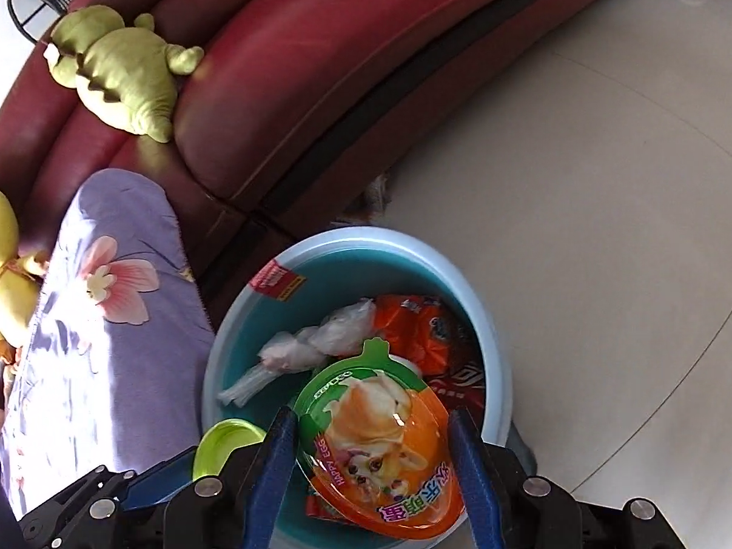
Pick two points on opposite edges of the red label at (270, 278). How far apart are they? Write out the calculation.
Physical size: about 3.4 cm
Opposite edges: (258, 271), (293, 293)
Apparent size = sqrt((293 - 258)^2 + (293 - 271)^2) = 41 px
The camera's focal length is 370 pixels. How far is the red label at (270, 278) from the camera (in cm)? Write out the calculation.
Distance from the camera = focal length * physical size / apparent size = 370 * 3.4 / 41 = 30.7 cm
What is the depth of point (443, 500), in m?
0.107
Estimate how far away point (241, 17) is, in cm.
56.4
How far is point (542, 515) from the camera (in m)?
0.063
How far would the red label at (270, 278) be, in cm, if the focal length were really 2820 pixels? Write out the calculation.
Distance from the camera = focal length * physical size / apparent size = 2820 * 3.4 / 41 = 233.9 cm
